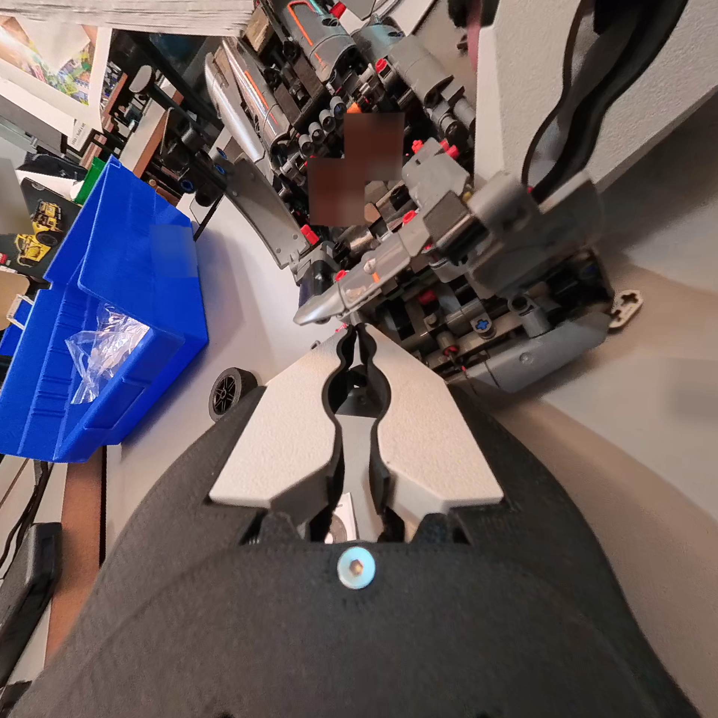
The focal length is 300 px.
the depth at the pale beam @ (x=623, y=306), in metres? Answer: 0.108
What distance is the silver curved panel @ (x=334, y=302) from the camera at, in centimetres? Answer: 9.8
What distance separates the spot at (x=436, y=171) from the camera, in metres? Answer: 0.096
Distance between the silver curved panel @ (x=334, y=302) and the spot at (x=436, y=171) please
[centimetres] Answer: 5.3
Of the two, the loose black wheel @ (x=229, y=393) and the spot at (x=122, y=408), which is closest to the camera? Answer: loose black wheel @ (x=229, y=393)
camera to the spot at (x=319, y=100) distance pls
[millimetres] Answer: 149
